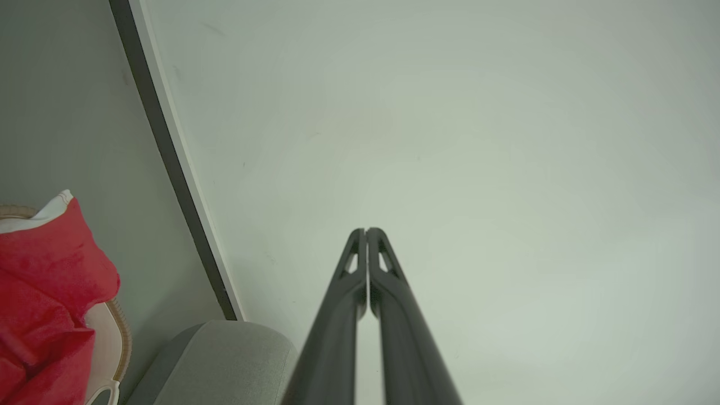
For this image, determine the depth of the point at (x=557, y=17).
49.8 cm.
From where this photo was taken, how far away is the point at (x=269, y=171)?
67.3 cm.
The point at (x=645, y=237) is less than 40 cm from camera, true? Write 1 for yes and 0 for no.
0
Find the distance between the point at (x=638, y=341) and the camera.
95.6 cm.
I wonder if the point at (x=443, y=62) is further away from the camera than the point at (x=597, y=286). Write 1 for yes and 0 for no.
0
